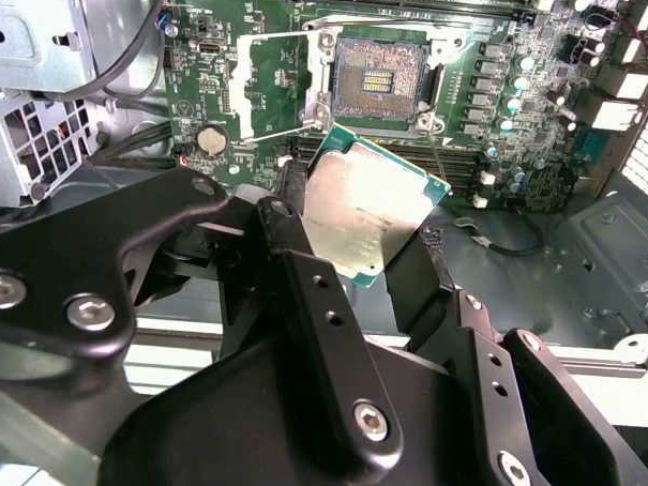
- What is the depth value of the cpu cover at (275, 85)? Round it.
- 29 centimetres.
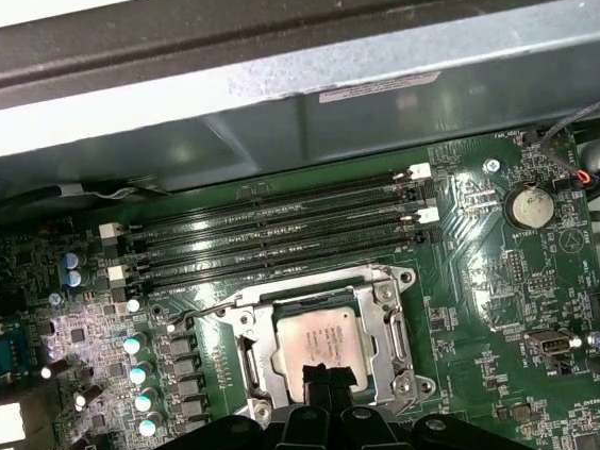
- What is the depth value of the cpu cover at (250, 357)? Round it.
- 21 centimetres.
